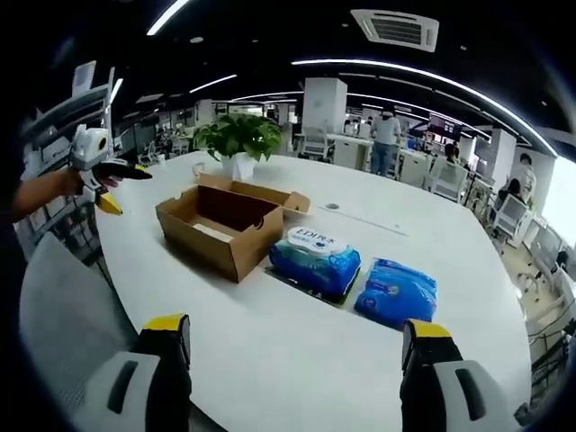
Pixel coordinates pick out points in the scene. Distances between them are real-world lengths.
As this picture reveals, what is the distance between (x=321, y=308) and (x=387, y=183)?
841 millimetres

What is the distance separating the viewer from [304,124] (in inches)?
211.03

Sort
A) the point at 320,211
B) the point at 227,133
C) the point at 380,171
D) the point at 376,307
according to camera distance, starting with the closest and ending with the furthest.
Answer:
1. the point at 376,307
2. the point at 320,211
3. the point at 227,133
4. the point at 380,171

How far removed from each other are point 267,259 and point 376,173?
278.2 cm

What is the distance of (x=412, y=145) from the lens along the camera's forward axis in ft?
14.189

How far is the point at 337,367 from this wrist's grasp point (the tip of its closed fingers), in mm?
151

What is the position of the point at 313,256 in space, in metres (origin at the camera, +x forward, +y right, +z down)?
(0.299, 0.027, 0.038)

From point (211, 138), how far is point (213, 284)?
61.7cm

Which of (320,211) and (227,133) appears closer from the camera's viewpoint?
(320,211)

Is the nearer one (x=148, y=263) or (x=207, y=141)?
(x=148, y=263)

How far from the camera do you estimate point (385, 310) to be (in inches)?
9.94

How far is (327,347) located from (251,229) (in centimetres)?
22.0

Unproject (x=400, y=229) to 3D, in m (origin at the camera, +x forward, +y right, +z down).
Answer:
(0.505, 0.309, -0.008)

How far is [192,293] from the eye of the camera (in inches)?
11.36

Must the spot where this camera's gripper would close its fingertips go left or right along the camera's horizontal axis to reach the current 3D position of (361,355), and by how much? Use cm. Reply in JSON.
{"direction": "right", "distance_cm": 7.9}

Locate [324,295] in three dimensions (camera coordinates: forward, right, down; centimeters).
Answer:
(30.5, 4.7, 10.7)

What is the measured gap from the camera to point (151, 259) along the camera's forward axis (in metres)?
0.346

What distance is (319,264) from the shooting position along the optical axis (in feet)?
0.971

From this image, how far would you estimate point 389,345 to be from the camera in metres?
0.223

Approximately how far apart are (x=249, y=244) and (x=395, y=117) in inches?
113.43

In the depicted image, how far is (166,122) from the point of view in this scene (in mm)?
4661

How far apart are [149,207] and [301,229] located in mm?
619

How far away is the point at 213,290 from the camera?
0.303 meters

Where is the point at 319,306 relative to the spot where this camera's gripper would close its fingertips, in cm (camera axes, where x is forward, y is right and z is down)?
(16.2, 2.5, 6.5)

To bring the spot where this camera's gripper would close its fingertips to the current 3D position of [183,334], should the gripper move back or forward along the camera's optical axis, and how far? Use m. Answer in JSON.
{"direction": "back", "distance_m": 0.050}

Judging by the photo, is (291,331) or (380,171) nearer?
(291,331)

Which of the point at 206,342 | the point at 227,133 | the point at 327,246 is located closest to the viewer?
the point at 206,342
